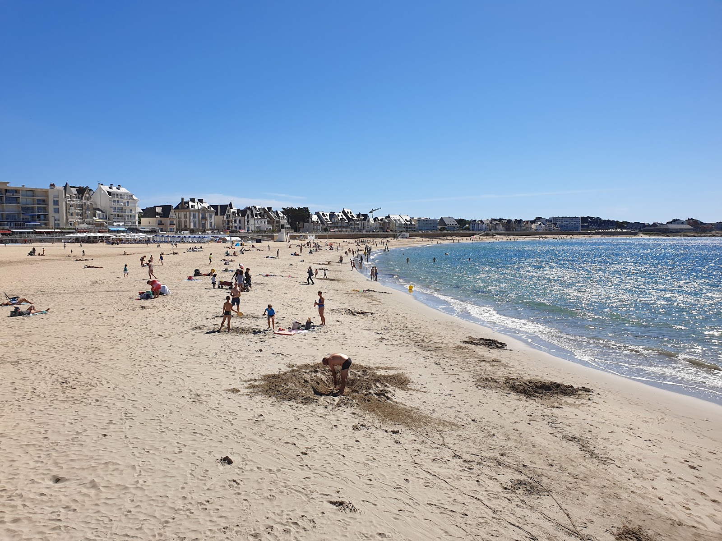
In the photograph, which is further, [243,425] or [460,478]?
[243,425]

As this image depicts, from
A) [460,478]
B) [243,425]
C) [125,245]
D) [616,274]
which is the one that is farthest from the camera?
[125,245]

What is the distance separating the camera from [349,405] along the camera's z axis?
28.5ft

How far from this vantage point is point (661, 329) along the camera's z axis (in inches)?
753

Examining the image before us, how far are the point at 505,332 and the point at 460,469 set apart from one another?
1183 cm

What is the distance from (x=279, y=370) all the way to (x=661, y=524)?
7790 millimetres

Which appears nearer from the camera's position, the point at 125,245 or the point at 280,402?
the point at 280,402

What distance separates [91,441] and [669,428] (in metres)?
10.8

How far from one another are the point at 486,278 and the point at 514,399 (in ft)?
103

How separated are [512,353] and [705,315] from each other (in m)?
15.9

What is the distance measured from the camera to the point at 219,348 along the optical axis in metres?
12.2

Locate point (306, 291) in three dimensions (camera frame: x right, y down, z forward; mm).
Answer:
(-3233, 1248, 25375)

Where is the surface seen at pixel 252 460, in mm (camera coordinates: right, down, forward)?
(-1633, 2857, 6395)

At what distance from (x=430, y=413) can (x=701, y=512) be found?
4326 mm

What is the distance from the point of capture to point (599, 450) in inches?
298

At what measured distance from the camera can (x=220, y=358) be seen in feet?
37.0

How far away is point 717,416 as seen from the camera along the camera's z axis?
9586 millimetres

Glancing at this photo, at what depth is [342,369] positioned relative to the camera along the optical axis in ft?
30.2

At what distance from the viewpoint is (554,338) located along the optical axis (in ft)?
55.5

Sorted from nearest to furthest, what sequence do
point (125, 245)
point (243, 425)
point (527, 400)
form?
point (243, 425) → point (527, 400) → point (125, 245)

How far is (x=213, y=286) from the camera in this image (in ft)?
78.4

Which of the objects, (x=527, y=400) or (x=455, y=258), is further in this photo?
(x=455, y=258)

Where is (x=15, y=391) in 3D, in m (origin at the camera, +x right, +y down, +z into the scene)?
(-6.84, 2.40, 8.44)
